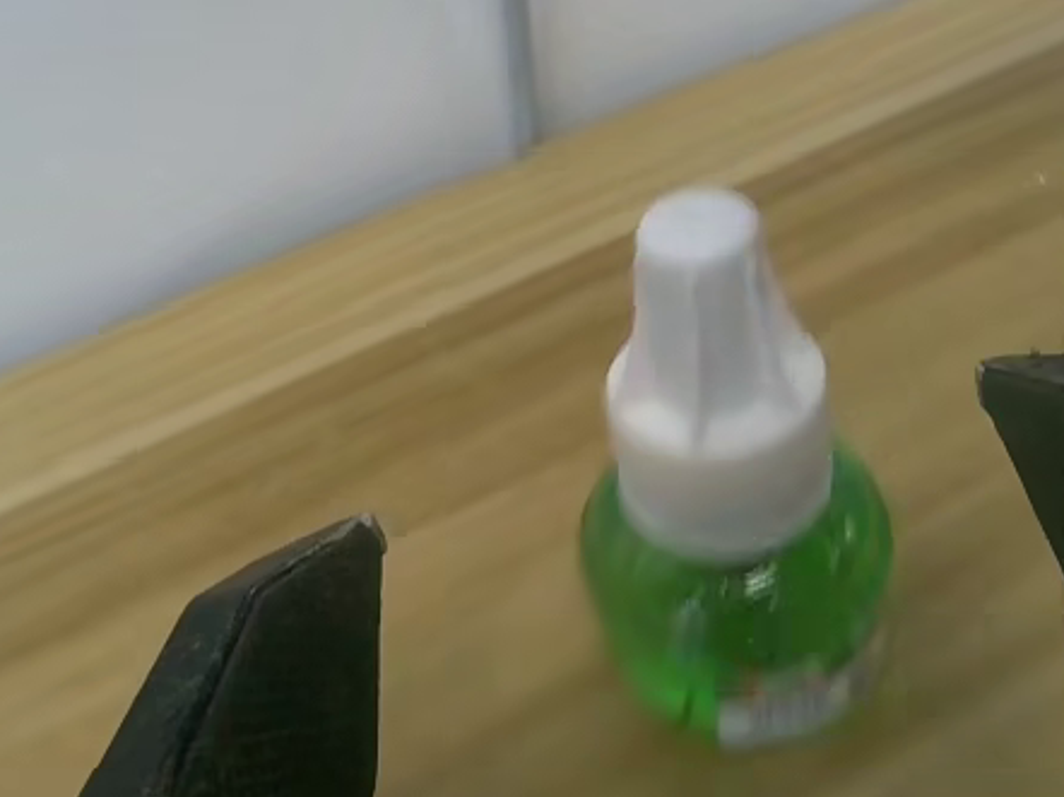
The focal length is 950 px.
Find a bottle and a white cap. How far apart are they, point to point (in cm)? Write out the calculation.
Bottle: pixel (735, 542), depth ≈ 10.7 cm
White cap: pixel (713, 386), depth ≈ 9.6 cm
Difference across the image ≈ 1.8 cm
Depth difference = 10.7 - 9.6 = 1.1 cm
Distance = √(difference across the image² + depth difference²) = √(1.8² + 1.1²) = 2.1 cm
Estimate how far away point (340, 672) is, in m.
0.090
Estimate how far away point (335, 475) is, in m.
0.179
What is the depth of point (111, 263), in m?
0.235
